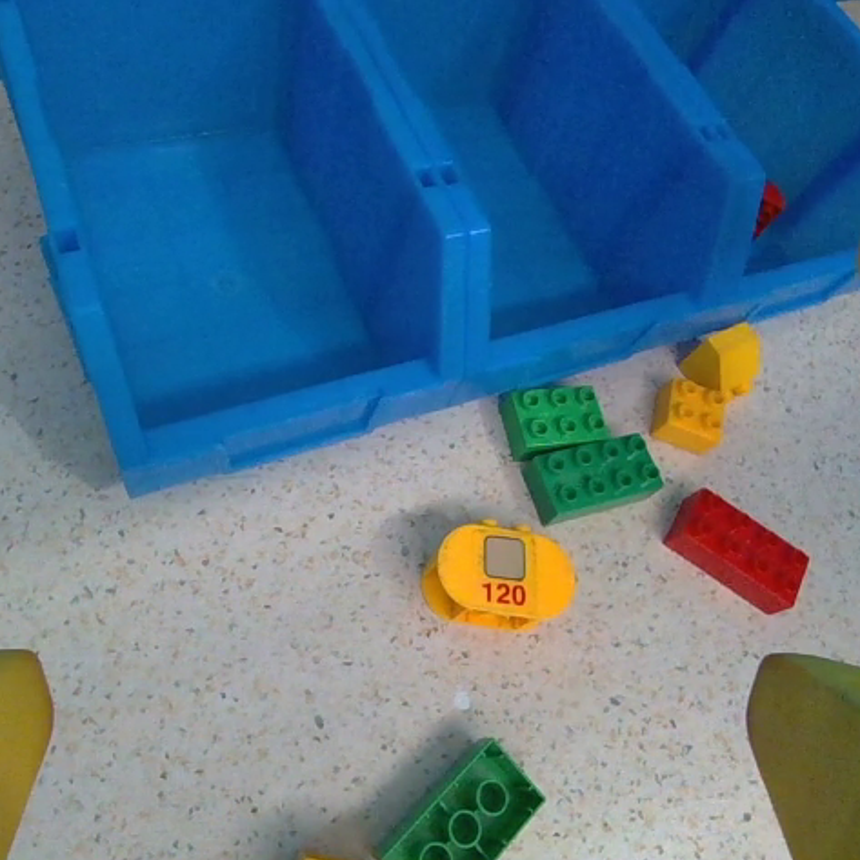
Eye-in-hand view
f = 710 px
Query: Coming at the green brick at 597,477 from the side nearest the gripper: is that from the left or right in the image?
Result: left
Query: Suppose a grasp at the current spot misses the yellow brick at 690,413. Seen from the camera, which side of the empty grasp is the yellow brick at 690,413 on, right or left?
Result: right
